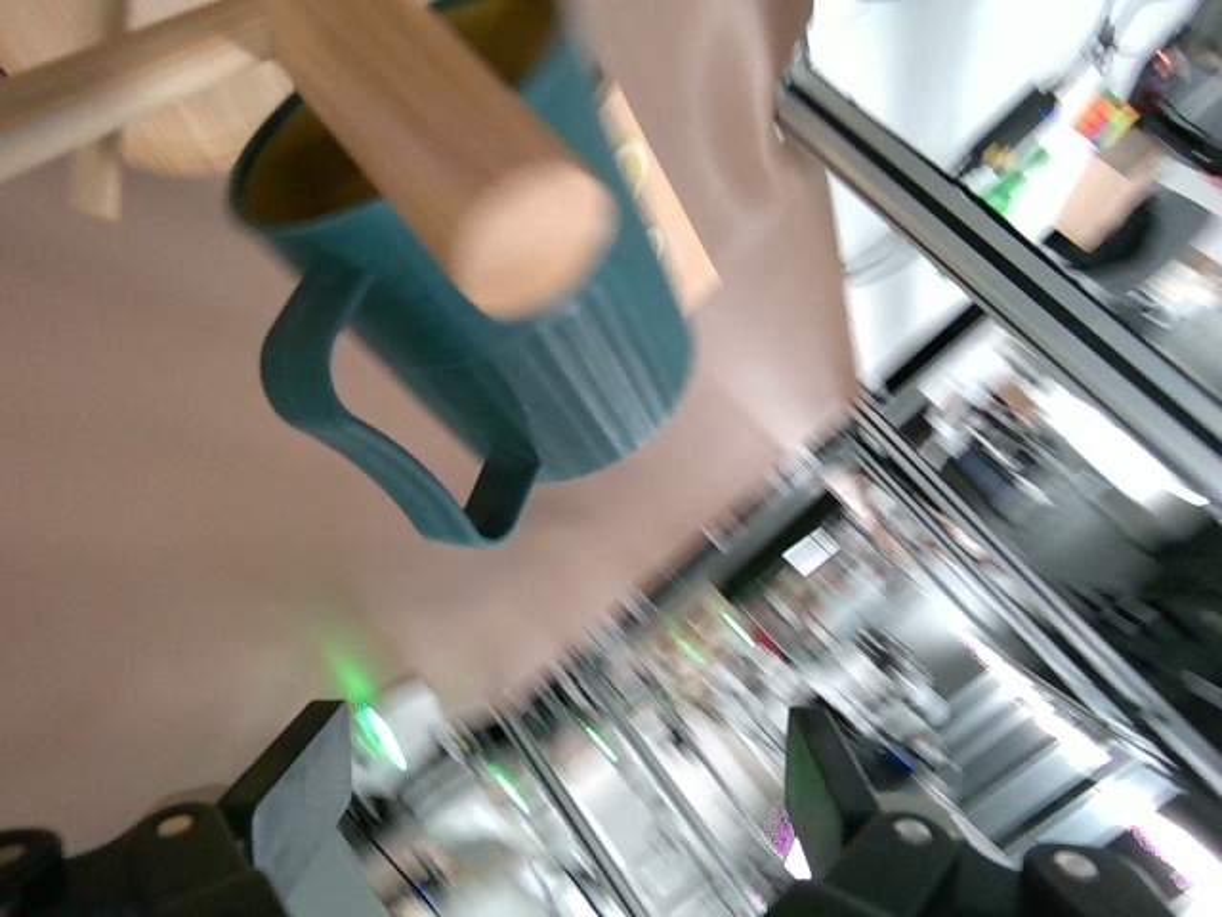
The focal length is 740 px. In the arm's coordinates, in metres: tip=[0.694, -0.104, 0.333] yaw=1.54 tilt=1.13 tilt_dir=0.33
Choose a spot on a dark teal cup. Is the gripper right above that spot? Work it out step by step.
Dark teal cup: at (558, 392)
Where the gripper would land: (68, 28)
Offset right in the picture: about 0.042 m
Offset up in the picture: about 0.030 m (measured parallel to the ground, though from here the point appears below the landing spot)
Picture right, in the arm's axes = (cos(yaw), sin(yaw)) = (cos(1.54), sin(1.54)) = (0.031, 1.000)
Picture up, in the arm's axes = (-sin(yaw), cos(yaw)) = (-1.000, 0.031)
Move = offset right * picture right + offset up * picture up = 0.042 * (0.031, 1.000) + 0.030 * (-1.000, 0.031) = (-0.029, 0.043) m
Target = tip + move = (0.694, -0.104) + (-0.029, 0.043) = (0.665, -0.061) m
Length of the move = sqrt((-0.029)^2 + 0.043^2) = 0.052 m
Lined up (within 0.02 m)? 0.052 >= 0.02, so no
